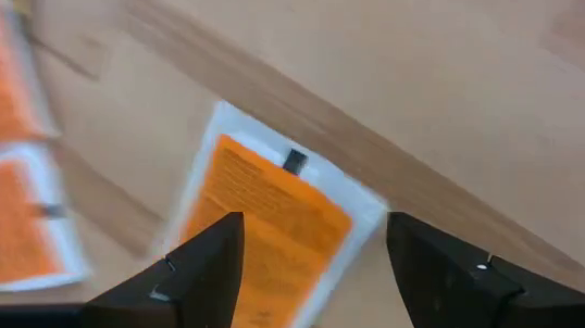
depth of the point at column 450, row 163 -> Around 110 millimeters.
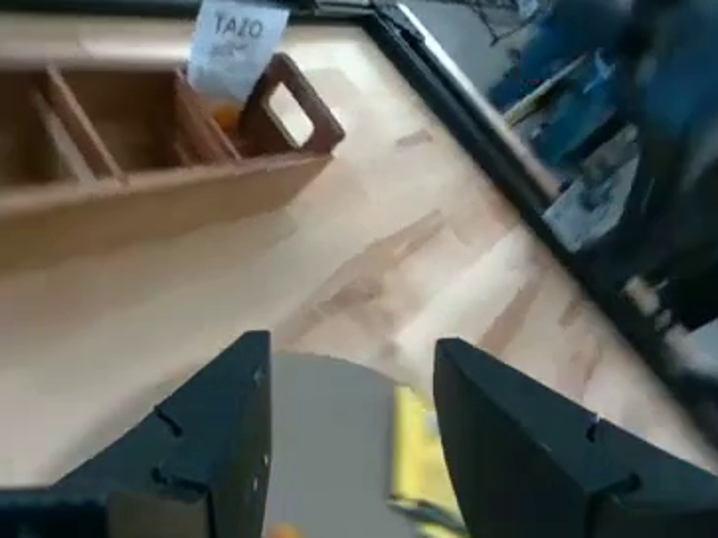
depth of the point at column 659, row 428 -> Around 611 millimeters.
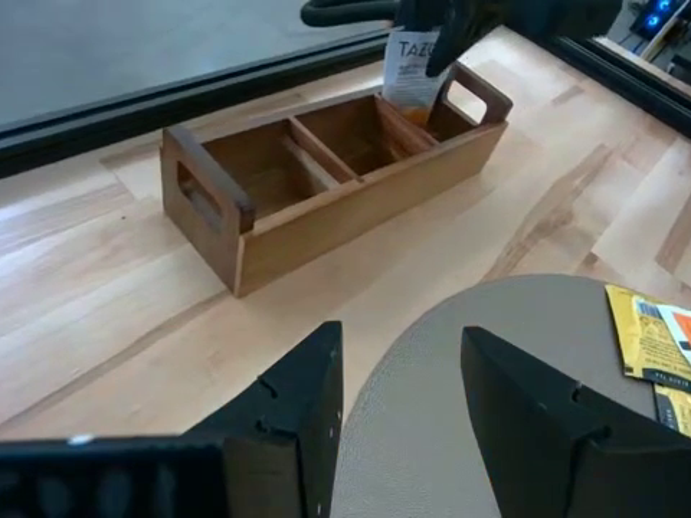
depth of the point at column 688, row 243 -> Around 397 millimeters.
